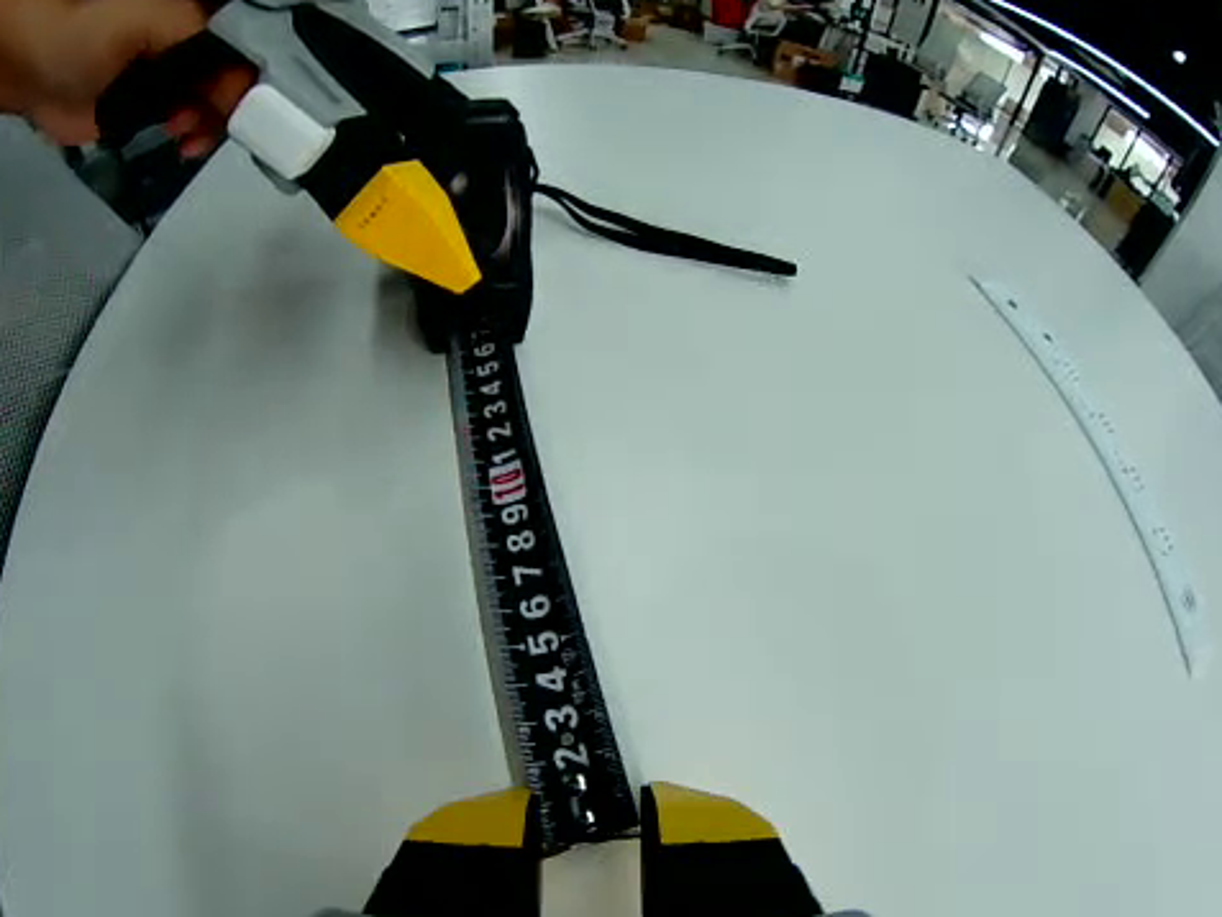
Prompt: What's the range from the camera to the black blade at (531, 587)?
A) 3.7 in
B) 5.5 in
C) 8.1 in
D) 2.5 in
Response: B)

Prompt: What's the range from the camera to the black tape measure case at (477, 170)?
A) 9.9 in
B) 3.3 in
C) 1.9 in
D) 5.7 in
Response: D)

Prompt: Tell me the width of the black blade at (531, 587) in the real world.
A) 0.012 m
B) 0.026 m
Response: B)

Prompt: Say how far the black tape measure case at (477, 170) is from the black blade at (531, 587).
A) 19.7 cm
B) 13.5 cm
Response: B)

